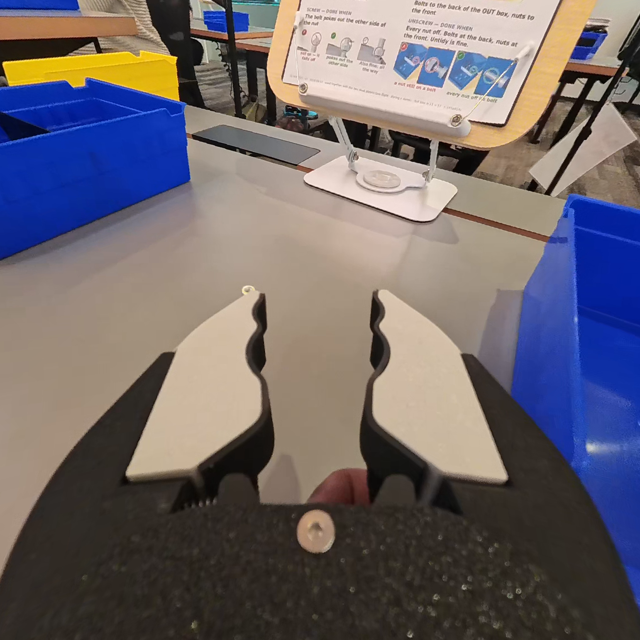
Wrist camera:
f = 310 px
### Next: depth of the spot at (148,91) minus depth of the spot at (388,92). Measure in mm. Digits only.
274

### Which is further off, the spot at (486,133) or the spot at (320,80)?
spot at (320,80)

### Seen from the camera, which is farther off, the spot at (1,209) or the spot at (368,423)?
spot at (1,209)

### Give an estimate of the distance between the spot at (388,92) and the spot at (368,423). Measure in mm. Digits only.
418

### What's the camera depth reading for the spot at (582,299) (mm)? Digits only.
324

### Please determine how far apart the spot at (148,91) and the spot at (582,299) are. Measure in mm. Digits only.
835

